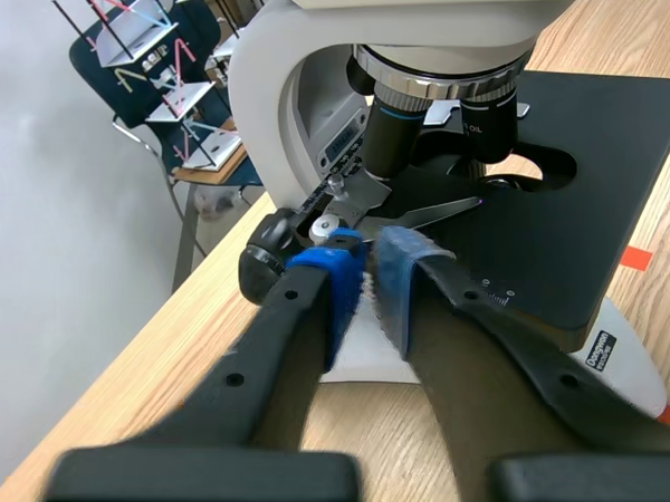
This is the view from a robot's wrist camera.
Tell me the distance from the viewpoint to the spot at pixel (17, 369). (Unit: cm) 109.7 centimetres
Please determine whether the spot at pixel (581, 92) is closer to the camera than the stage located at (574, 190). (Y/N) N
Point to the dark chair, then give the depth in cm. (137, 77), 110.7 centimetres
So how far away from us is the spot at pixel (37, 270) in this picture? (Unit: cm) 113.9 centimetres
